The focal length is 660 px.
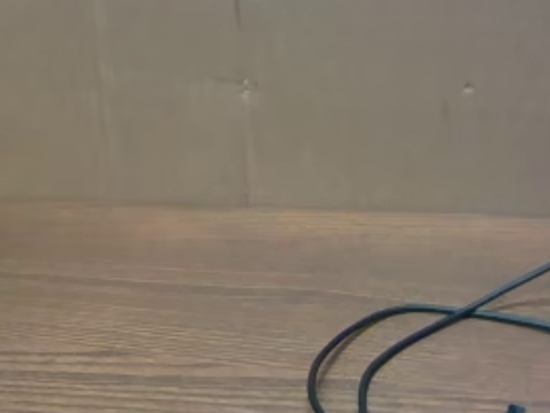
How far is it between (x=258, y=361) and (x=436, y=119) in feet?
0.95

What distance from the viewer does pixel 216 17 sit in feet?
1.99

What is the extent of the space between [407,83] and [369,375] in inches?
11.27

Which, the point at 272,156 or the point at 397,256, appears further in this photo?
the point at 272,156

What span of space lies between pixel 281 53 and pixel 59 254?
27.4cm

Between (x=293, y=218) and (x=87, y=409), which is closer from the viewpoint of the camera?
(x=87, y=409)

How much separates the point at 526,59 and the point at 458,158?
9.6cm

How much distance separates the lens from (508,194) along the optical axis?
24.29 inches

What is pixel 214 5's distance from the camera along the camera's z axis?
603 mm

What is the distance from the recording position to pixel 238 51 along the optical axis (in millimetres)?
614

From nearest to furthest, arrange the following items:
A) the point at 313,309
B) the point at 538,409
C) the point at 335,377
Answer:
the point at 538,409 < the point at 335,377 < the point at 313,309

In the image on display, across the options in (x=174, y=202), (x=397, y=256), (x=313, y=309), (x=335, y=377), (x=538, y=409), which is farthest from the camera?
(x=174, y=202)

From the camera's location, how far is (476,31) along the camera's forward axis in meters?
0.57

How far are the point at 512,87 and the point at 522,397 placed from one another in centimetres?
28.7

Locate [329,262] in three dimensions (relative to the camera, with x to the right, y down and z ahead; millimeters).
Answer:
(42, 47, 550)

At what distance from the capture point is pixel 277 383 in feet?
1.33

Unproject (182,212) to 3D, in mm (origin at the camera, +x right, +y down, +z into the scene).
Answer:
(-95, 6, 657)

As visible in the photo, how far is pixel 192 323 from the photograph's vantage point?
1.544ft

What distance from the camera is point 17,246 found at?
0.60 meters

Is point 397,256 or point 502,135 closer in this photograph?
point 397,256

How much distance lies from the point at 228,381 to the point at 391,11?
0.35 meters

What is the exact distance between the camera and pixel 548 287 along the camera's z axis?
1.651 ft

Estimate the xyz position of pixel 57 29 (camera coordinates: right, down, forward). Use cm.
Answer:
(-21.8, -17.8, 63.7)
